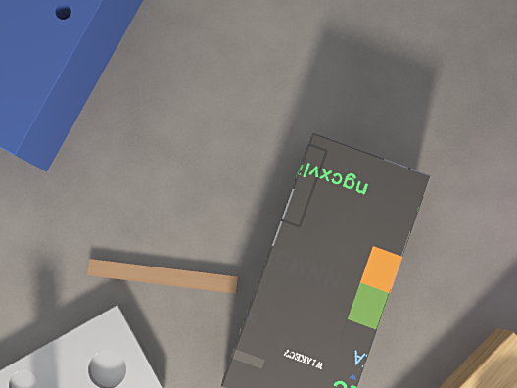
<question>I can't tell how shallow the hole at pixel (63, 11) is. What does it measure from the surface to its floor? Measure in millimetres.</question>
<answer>13 mm</answer>
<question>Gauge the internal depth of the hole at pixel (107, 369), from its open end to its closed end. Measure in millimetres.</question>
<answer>6 mm</answer>
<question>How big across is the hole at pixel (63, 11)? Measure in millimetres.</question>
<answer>8 mm</answer>
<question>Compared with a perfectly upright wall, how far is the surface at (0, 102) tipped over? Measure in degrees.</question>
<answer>90°</answer>
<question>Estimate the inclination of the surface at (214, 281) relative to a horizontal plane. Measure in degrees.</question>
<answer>0°</answer>
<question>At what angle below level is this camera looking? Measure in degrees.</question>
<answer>83°</answer>
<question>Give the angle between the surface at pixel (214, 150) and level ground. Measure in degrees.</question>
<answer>0°</answer>
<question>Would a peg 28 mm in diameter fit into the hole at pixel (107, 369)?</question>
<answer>No</answer>
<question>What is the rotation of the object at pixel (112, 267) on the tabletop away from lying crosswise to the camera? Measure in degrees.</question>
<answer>7°</answer>
